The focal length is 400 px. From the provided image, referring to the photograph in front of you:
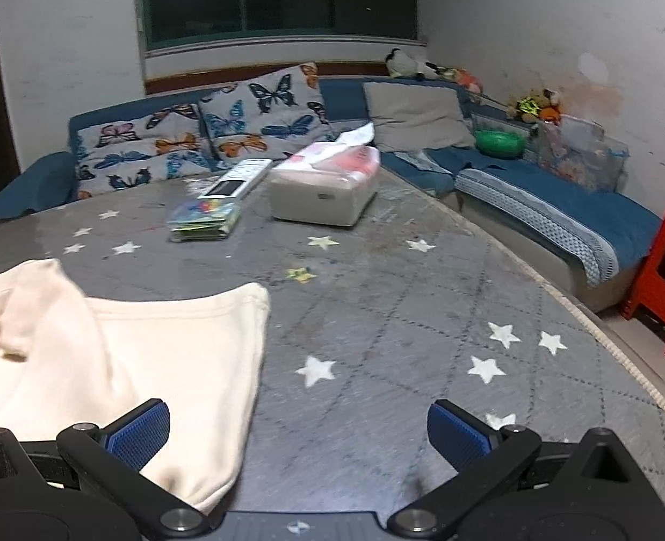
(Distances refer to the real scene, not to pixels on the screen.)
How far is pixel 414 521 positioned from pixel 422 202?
0.423m

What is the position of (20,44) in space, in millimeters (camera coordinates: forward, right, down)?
(1338, -1553, -1237)

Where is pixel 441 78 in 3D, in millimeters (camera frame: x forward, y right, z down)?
(2260, 706, -1219)

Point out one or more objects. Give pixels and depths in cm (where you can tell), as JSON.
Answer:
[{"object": "clear case", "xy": [204, 218]}, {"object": "remote", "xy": [237, 179], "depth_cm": 48.4}, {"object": "tissue box", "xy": [325, 186], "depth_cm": 37.1}]

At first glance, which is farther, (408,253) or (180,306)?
(408,253)

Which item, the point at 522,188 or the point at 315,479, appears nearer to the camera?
the point at 315,479

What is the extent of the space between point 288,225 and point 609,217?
146.0 cm

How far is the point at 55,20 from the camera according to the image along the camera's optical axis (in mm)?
1369

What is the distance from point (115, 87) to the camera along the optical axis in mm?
1700

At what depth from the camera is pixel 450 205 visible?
1.700 metres

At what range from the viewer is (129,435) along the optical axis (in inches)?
3.54

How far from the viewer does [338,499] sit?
152 mm

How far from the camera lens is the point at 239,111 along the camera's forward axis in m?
1.783

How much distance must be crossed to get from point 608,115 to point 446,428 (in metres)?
2.115

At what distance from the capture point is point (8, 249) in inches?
14.89

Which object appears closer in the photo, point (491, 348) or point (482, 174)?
point (491, 348)

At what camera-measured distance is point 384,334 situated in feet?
0.819

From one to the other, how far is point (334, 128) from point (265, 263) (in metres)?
1.871
